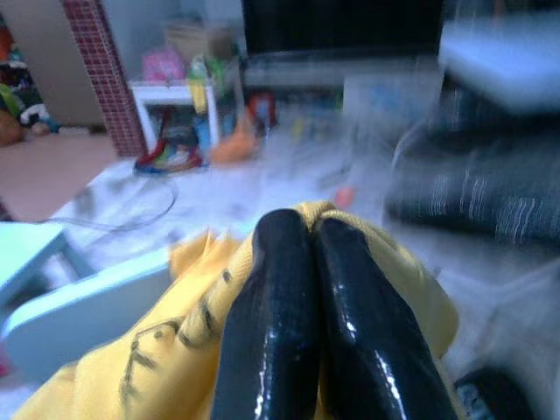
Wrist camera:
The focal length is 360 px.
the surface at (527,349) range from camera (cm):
88
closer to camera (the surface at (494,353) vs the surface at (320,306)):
surface at (320,306)
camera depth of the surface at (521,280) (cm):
105
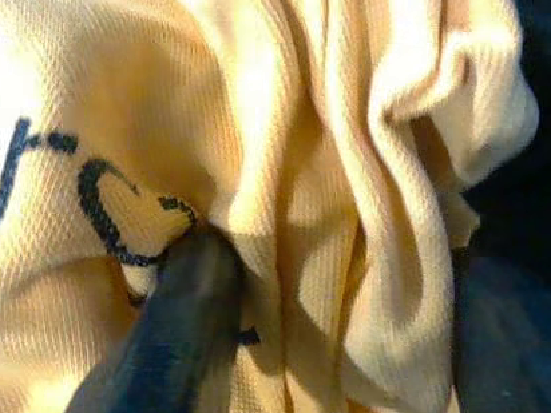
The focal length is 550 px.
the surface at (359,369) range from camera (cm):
10
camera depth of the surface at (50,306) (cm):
9
